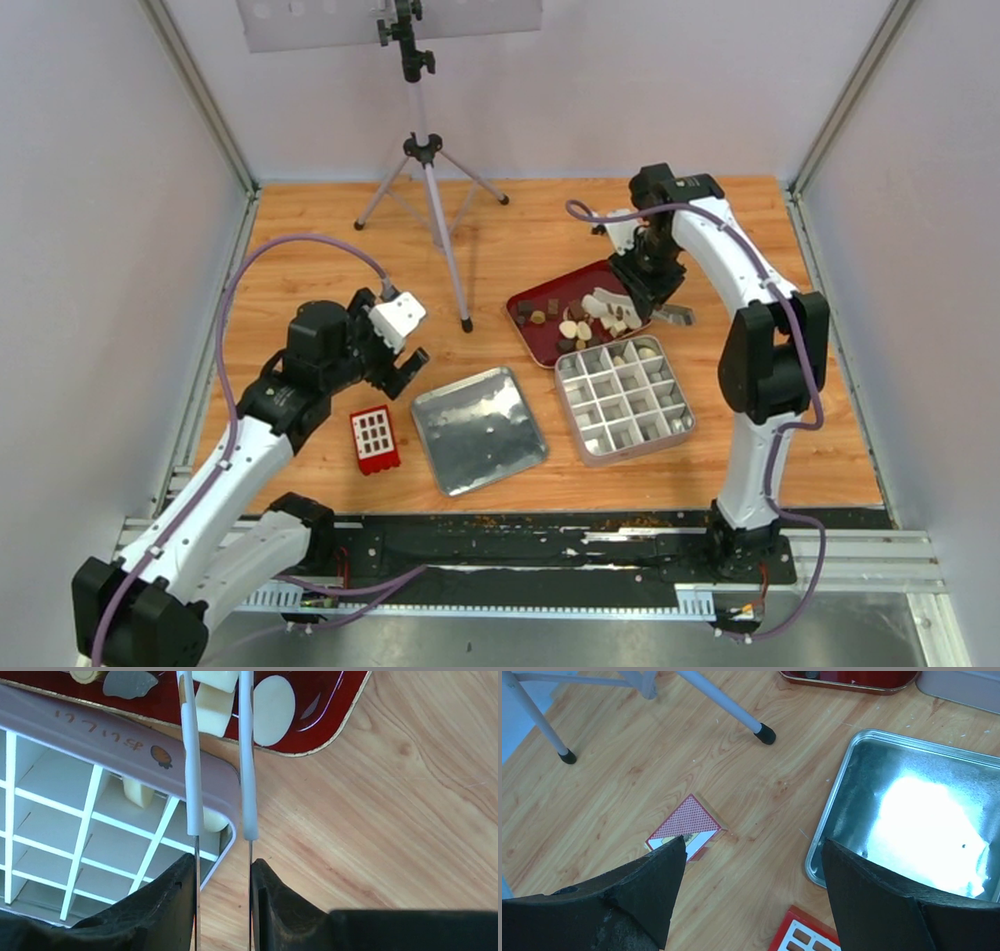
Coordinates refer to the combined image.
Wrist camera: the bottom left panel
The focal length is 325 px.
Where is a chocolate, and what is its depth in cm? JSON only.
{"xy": [272, 710], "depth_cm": 18.8}
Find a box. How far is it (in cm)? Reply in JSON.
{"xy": [108, 726], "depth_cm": 20.0}
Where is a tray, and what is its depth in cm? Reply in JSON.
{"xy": [341, 695], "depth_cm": 19.2}
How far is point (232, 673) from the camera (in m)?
0.174
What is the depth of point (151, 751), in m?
0.203
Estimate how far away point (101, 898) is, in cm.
26.3
